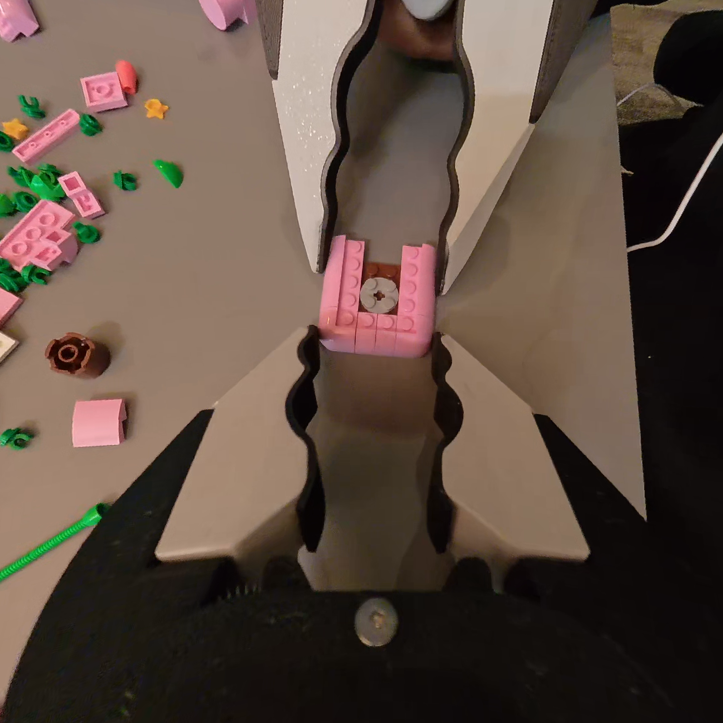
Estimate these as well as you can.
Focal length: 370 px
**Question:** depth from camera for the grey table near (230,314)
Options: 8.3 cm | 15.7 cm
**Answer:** 15.7 cm

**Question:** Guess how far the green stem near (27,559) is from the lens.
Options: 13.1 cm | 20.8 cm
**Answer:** 13.1 cm

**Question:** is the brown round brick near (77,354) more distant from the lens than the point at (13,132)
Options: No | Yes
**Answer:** No

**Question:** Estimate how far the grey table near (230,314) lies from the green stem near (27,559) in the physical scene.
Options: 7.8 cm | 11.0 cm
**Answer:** 11.0 cm

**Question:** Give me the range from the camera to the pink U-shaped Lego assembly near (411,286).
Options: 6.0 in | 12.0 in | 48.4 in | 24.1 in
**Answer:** 6.0 in

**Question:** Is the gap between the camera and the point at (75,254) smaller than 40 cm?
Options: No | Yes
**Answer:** Yes

